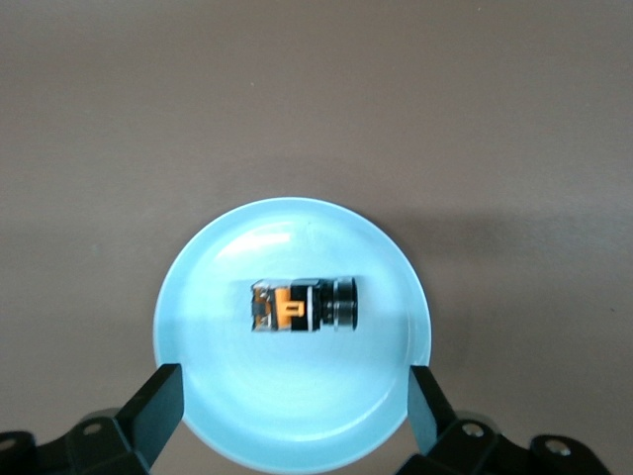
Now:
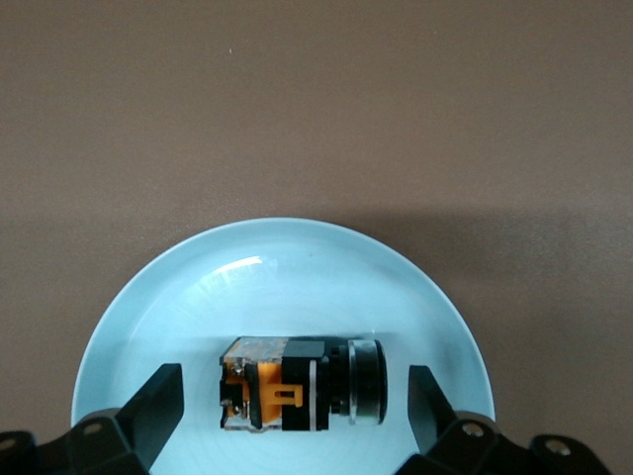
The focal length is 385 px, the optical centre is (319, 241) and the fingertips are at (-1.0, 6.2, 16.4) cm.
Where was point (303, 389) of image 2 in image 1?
[304, 304]
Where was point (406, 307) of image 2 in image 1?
[374, 258]
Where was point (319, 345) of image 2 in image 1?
[315, 281]
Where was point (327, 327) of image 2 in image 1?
[322, 272]
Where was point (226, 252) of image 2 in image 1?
[252, 222]
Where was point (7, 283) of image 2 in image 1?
[103, 246]
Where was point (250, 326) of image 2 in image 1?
[270, 271]
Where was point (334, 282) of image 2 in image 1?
[326, 241]
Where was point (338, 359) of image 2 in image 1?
[326, 289]
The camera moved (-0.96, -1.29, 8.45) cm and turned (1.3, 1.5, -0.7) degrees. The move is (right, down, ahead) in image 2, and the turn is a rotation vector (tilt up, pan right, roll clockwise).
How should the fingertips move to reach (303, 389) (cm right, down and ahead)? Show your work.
Same point in image 1: (304, 304)
Lens distortion: small
Without the rotation = (304, 304) rotated by (-1.3, -1.5, 0.7) degrees = (293, 313)
Disparity in y = 313 - 389 = -76 px
Pixels from centre = 313 - 241 = 72 px
Depth = (focal length × move down - pixels from centre × move ahead) / disparity = (385 × (-1.29) - 72 × 8.45) / (-76) = (-496.65 - 608.4) / (-76) = -1105.05 / (-76) = 14.5 cm
Right of the camera = (x - centre x) × depth / focal length = (303 - 319) × 14.5 / 385 = -0.6 cm
Down from the camera = (y - centre y) × depth / focal length = (389 - 241) × 14.5 / 385 = 5.6 cm
From the fingertips = (right, down, depth) - fingertips = (-0.6, 5.6, 14.5) - (-1.0, 6.2, 16.4) = (0.4, -0.6, -1.9) cm
Would closing now pinch that exact spot? yes
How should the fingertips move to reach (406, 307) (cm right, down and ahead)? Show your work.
Same point in image 1: (374, 258)
Lens distortion: small
Without the rotation = (374, 258) rotated by (-1.3, -1.5, 0.7) degrees = (364, 267)
Disparity in x = 364 - 406 = -42 px
Pixels from centre = 364 - 319 = 45 px
Depth = (focal length × move right - pixels from centre × move ahead) / disparity = (385 × (-0.96) - 45 × 8.45) / (-42) = (-369.6 - 380.25) / (-42) = -749.85 / (-42) = 17.9 cm
Right of the camera = (x - centre x) × depth / focal length = (406 - 319) × 17.9 / 385 = 4.0 cm
Down from the camera = (y - centre y) × depth / focal length = (307 - 241) × 17.9 / 385 = 3.1 cm
From the fingertips = (right, down, depth) - fingertips = (4.0, 3.1, 17.9) - (-1.0, 6.2, 16.4) = (5.0, -3.1, 1.5) cm
Would closing now pinch that exact spot? no
